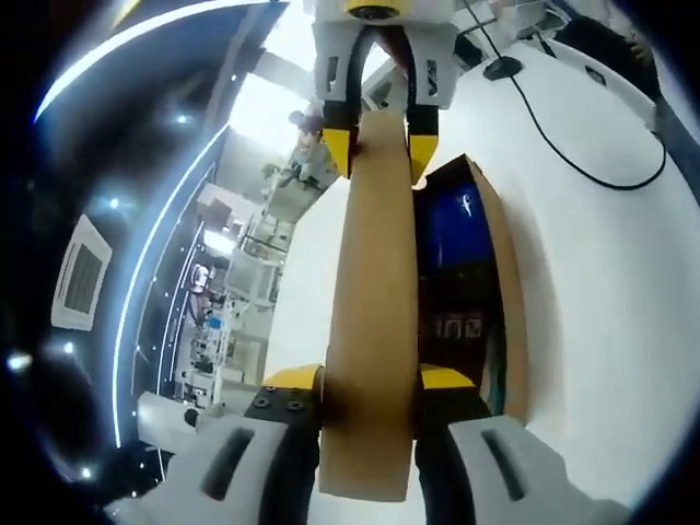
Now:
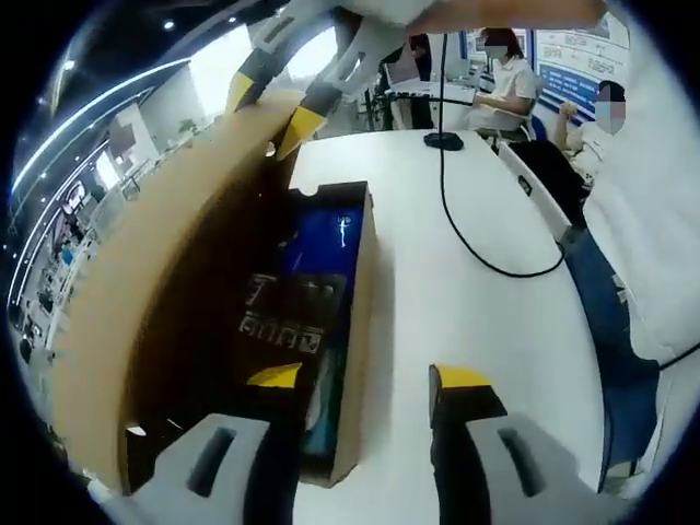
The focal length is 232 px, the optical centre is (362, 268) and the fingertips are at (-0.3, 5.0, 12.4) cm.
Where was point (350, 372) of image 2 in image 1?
[511, 342]
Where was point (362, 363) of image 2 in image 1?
[523, 330]
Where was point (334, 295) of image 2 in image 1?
[483, 275]
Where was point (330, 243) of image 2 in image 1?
[461, 225]
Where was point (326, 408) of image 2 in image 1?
[496, 381]
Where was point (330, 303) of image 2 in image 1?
[483, 283]
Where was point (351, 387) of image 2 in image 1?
[514, 356]
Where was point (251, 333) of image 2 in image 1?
[422, 334]
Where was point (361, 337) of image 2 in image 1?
[516, 305]
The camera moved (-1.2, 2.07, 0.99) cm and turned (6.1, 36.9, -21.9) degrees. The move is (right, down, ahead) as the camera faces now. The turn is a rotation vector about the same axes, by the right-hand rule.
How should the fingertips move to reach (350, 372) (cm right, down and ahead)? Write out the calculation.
Match in image 1: (511, 342)
Lens distortion: too large to triangulate
Estimated depth: about 15.6 cm
Right of the camera: about -0.9 cm
Down from the camera: about 7.5 cm
Offset = (right, down, depth) - fingertips = (-0.9, 7.5, 15.6) - (-0.3, 5.0, 12.4) = (-0.6, 2.5, 3.2) cm
Is that point where the fingertips would close? no
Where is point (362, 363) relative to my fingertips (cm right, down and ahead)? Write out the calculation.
Match in image 1: (523, 330)
Lens distortion: too large to triangulate
Estimated depth: about 20.2 cm
Right of the camera: about 0.0 cm
Down from the camera: about 8.8 cm
Offset = (right, down, depth) - fingertips = (0.0, 8.8, 20.2) - (-0.3, 5.0, 12.4) = (0.3, 3.8, 7.8) cm
Is that point where the fingertips would close? no
